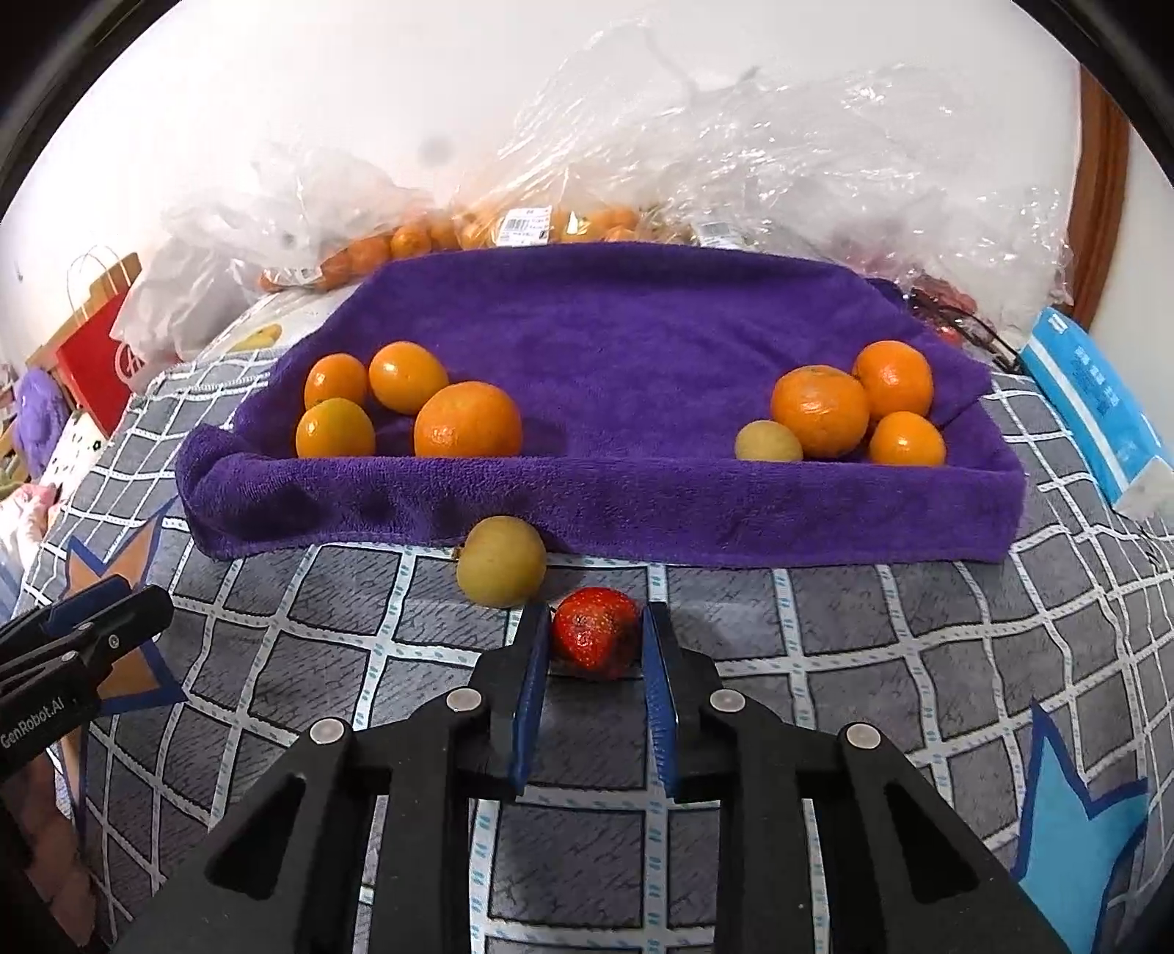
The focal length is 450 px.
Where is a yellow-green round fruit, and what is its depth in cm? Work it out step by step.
Position in the image: (501, 559)
Edges: (499, 608), (503, 516)
Apparent span = sqrt((503 - 499)**2 + (608 - 516)**2) = 92 px
Real span ~ 2.7 cm
Depth = focal length * real span / apparent span = 450 * 2.7 / 92 = 13.2 cm
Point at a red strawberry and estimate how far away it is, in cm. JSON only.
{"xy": [594, 641], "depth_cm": 10.8}
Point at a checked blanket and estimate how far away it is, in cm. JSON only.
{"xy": [807, 624], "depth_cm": 12.7}
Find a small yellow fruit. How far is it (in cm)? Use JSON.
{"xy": [768, 443], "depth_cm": 14.9}
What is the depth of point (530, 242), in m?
0.325
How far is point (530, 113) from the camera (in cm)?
27.5
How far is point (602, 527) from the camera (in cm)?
13.4
